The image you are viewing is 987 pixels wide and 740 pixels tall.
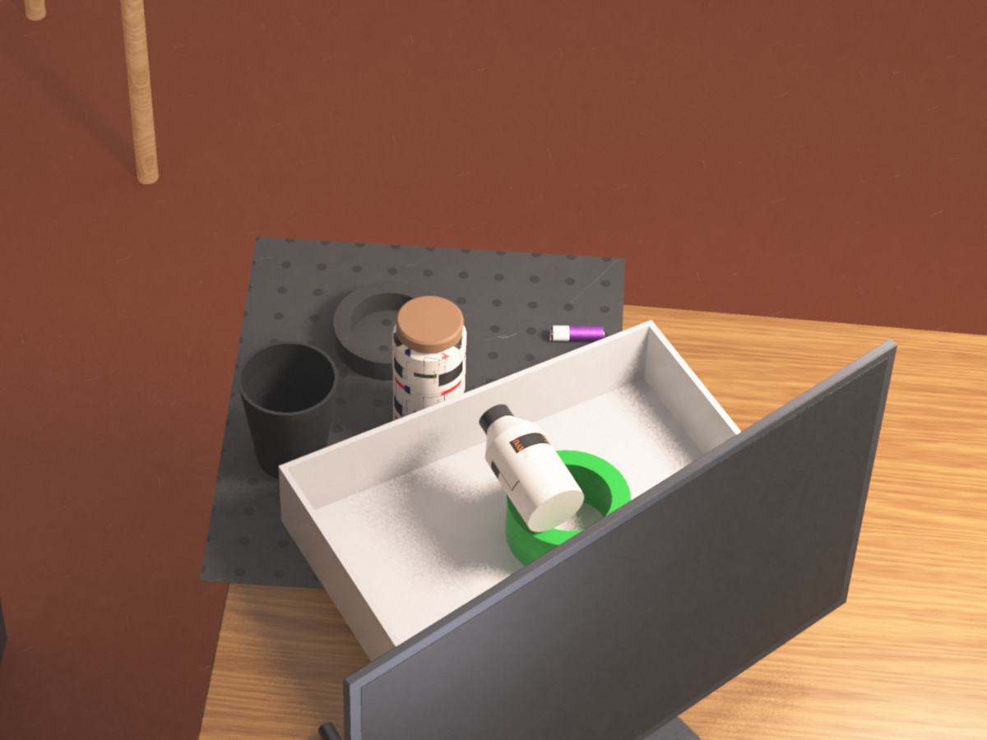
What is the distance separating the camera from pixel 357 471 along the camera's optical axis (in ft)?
7.995

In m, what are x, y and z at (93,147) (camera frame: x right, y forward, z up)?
(-0.543, 3.707, 0.302)

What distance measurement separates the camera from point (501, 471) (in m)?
2.363

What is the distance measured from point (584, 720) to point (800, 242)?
162.4 centimetres

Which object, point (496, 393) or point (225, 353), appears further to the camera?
point (225, 353)

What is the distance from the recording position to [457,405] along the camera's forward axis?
2445 millimetres

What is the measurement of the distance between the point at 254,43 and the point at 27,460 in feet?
2.662

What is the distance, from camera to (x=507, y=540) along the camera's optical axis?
7.940 feet

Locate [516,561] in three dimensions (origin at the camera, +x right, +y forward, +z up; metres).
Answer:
(0.021, 2.411, -0.169)

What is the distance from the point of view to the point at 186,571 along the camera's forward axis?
322.1cm

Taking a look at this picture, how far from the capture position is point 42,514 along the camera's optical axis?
10.741ft

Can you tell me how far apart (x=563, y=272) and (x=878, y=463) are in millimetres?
370

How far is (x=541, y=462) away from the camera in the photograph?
2349 millimetres

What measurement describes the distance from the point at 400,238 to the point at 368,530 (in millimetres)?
1218

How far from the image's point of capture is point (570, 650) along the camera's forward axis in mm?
2005

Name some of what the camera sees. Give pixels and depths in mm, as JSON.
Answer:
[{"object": "jar", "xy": [427, 354], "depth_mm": 2409}, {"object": "bottle", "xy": [529, 469], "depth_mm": 2346}]

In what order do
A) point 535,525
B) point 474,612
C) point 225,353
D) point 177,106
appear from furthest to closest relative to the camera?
point 177,106
point 225,353
point 535,525
point 474,612

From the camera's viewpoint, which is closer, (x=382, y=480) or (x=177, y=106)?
(x=382, y=480)
